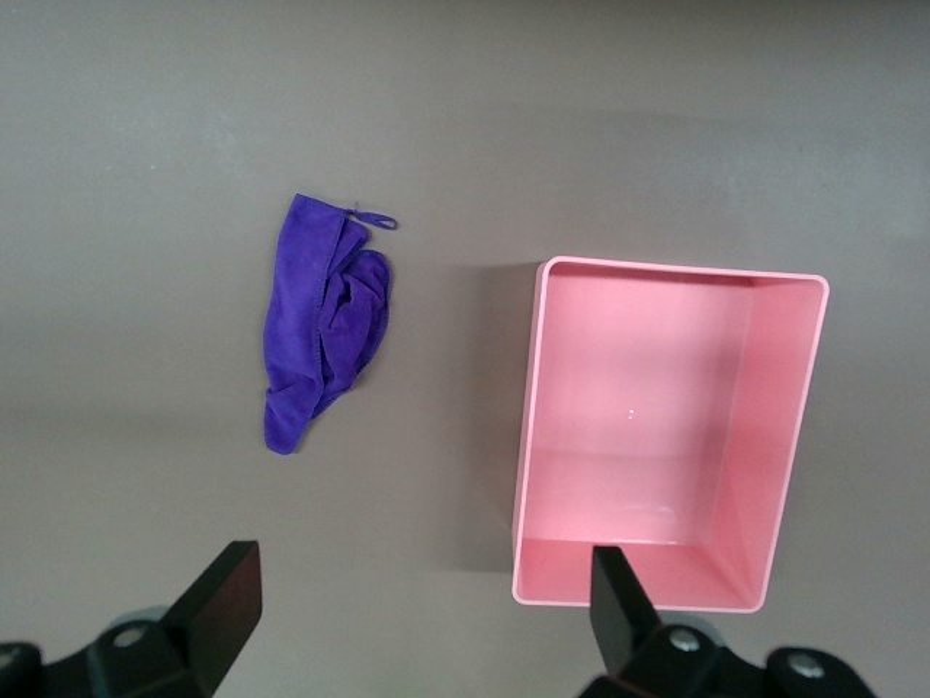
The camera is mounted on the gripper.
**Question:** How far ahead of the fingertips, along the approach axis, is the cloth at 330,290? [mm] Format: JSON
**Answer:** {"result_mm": 372}

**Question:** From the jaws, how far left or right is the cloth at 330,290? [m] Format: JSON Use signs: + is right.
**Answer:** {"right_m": -0.114}

